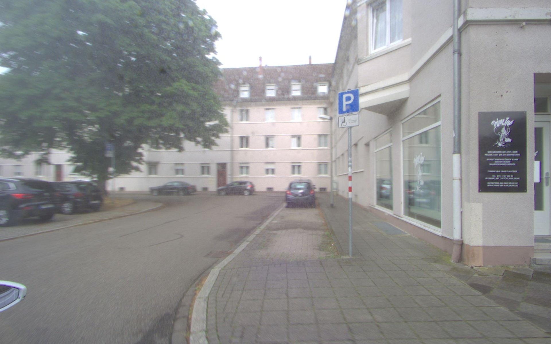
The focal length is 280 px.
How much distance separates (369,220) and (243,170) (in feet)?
80.3

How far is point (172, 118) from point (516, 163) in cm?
1512

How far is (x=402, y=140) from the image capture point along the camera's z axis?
7.96 m

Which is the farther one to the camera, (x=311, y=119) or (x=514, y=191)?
(x=311, y=119)

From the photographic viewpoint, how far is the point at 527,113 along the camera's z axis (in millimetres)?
4471

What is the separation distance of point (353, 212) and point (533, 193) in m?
7.89

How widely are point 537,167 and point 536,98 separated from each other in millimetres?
1059

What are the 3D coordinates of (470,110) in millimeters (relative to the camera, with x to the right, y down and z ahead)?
(3162, -1049, 4588)

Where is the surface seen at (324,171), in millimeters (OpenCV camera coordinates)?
(5520, -637, 31994)

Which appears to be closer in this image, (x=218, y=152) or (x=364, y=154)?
(x=364, y=154)

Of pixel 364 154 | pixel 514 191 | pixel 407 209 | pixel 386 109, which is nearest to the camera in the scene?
pixel 514 191

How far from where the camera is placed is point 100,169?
17.3m

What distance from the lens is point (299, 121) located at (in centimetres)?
3227

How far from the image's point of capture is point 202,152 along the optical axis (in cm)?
3341

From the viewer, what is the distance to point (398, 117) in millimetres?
8182

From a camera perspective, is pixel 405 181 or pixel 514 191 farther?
pixel 405 181

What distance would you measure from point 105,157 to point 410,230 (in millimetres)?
17596

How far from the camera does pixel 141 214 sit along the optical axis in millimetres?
13345

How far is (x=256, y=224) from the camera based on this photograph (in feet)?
32.4

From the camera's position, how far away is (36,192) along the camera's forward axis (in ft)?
32.8

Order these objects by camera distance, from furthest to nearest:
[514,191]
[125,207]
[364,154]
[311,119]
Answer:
[311,119] > [125,207] > [364,154] > [514,191]

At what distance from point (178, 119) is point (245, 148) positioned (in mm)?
16938

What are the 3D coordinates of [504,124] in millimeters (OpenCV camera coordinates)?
(3656, -807, 4494)
